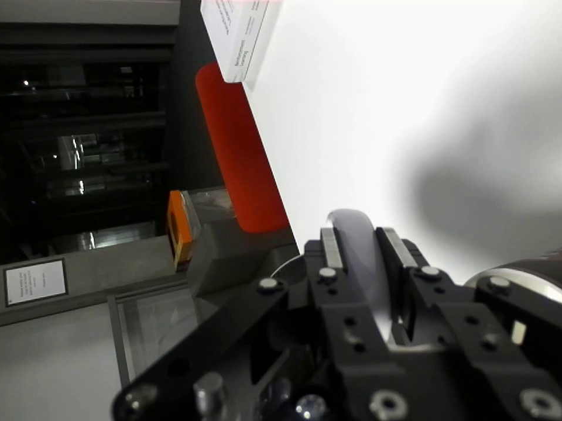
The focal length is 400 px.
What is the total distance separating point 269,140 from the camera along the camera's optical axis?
686 millimetres

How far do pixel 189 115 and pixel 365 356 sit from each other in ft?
13.868

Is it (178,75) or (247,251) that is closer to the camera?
(247,251)

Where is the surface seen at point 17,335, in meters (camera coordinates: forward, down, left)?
(2.352, 0.737, 1.543)

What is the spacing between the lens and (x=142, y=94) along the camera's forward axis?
204.05 inches

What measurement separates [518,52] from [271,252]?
4.782 ft

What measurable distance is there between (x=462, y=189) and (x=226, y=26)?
0.513 m

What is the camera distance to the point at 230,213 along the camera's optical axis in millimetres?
2233

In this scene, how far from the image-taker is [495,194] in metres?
0.307

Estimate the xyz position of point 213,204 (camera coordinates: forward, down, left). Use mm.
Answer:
(2233, -34, 377)

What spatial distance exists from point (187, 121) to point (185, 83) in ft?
1.310

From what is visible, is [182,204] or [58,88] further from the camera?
[58,88]

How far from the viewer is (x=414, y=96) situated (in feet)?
1.203

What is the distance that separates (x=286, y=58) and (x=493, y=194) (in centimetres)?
37.5

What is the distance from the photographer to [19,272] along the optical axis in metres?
2.280

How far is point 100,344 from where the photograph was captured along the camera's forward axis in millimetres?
2448

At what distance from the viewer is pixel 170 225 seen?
2.402m

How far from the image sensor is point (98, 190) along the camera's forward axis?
5.831 m

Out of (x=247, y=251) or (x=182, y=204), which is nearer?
(x=247, y=251)

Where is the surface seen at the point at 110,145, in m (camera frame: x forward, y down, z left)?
(5.627, -0.917, 2.396)

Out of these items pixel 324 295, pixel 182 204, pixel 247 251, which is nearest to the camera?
pixel 324 295

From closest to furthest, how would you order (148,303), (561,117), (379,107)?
(561,117) → (379,107) → (148,303)

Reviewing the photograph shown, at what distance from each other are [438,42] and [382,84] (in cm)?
7.6
